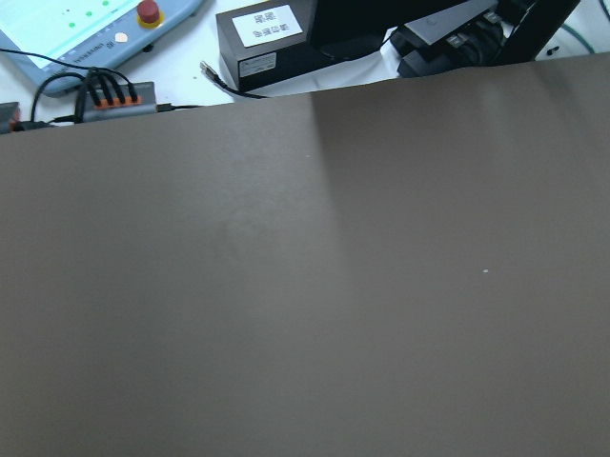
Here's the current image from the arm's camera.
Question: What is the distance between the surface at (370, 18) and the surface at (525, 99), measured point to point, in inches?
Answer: 8.3

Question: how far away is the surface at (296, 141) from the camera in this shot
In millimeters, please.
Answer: 484

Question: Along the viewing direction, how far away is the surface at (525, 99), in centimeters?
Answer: 53.2

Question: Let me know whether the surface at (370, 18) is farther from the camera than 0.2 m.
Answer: yep

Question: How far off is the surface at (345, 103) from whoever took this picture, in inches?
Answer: 19.9

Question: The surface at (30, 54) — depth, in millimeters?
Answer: 572

